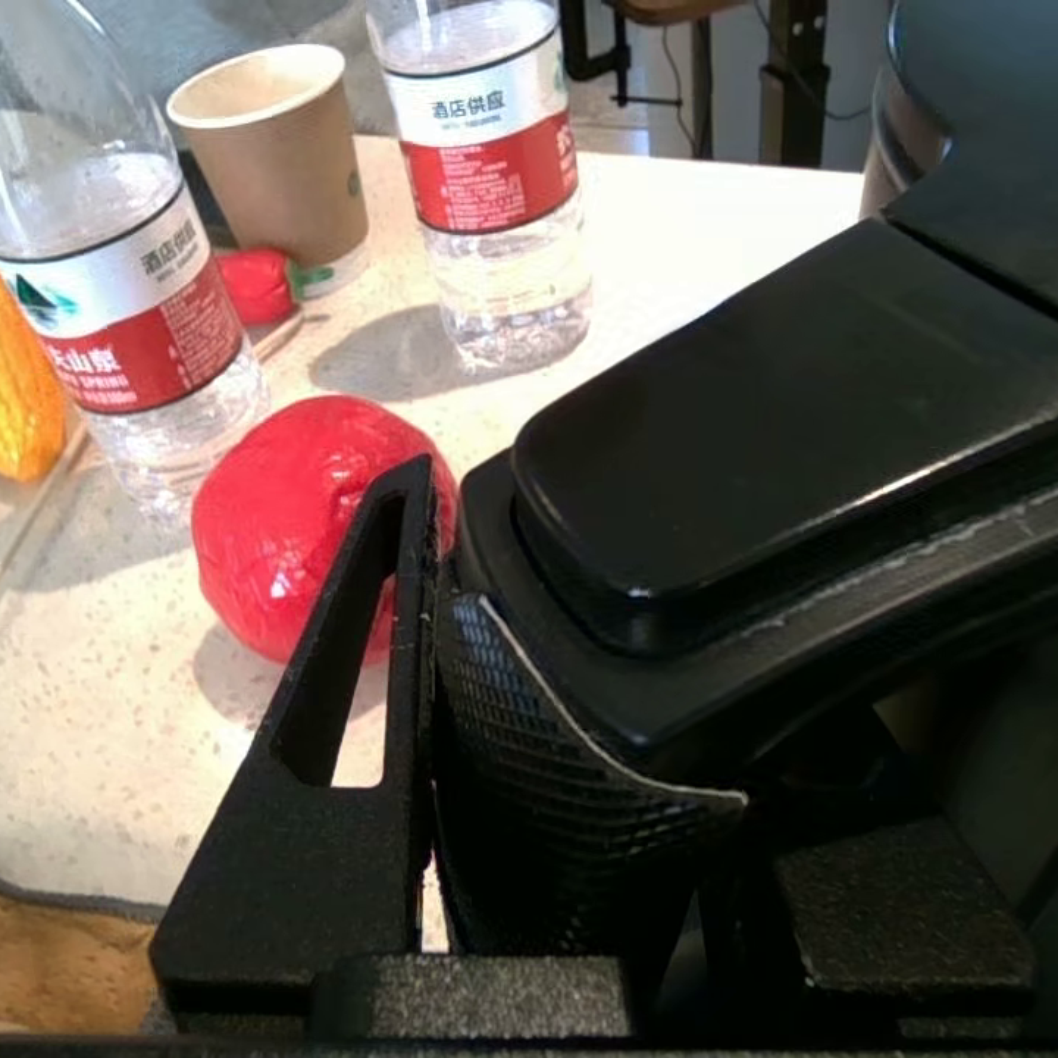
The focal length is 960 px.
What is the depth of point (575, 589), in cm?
8.1
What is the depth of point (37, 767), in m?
0.30
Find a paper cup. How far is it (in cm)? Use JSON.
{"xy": [260, 112], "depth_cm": 40.1}
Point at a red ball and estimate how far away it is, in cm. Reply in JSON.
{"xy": [279, 494], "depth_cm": 25.9}
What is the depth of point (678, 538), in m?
0.08
